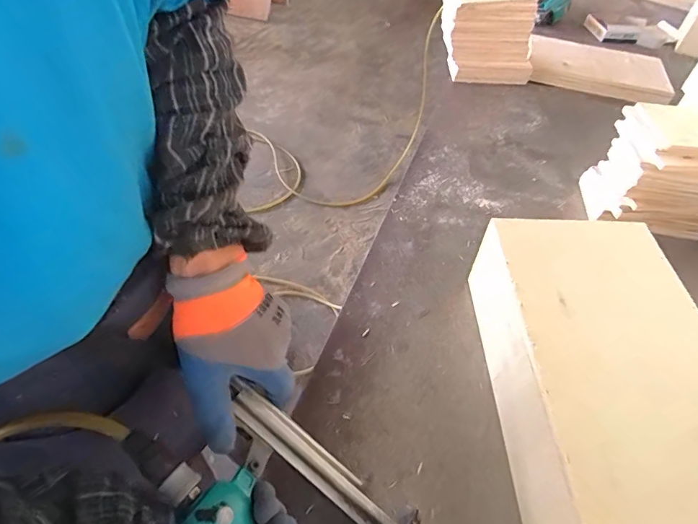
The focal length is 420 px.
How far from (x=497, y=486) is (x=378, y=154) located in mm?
1793

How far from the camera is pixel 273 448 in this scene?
38.4 cm

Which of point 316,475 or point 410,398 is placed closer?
point 316,475

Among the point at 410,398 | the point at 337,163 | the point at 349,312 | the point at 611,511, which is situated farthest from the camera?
the point at 337,163

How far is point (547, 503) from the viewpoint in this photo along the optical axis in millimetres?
360

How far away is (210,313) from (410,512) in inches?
10.99

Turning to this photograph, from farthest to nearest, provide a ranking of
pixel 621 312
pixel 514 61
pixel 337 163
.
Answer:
pixel 337 163 → pixel 514 61 → pixel 621 312

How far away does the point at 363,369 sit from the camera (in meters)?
0.522

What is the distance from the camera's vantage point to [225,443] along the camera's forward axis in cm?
35.8

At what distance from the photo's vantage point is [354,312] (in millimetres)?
584

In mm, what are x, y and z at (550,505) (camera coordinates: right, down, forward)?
(175, 211, 355)

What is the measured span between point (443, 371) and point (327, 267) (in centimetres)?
112.6

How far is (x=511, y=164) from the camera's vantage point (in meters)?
0.803

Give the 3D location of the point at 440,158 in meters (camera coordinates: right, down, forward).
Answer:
(0.182, -0.203, 0.820)

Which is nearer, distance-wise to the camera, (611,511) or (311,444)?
(611,511)

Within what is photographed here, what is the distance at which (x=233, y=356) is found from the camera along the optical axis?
0.359 metres

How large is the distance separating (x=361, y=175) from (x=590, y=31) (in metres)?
1.069

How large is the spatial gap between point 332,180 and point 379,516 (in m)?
1.673

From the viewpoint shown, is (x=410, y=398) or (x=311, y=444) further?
(x=410, y=398)

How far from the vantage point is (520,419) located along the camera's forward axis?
42.1cm

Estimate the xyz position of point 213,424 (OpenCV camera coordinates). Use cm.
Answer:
(-11.0, 13.3, 35.8)

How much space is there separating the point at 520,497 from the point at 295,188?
1.622 m

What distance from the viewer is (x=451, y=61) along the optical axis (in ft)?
3.177
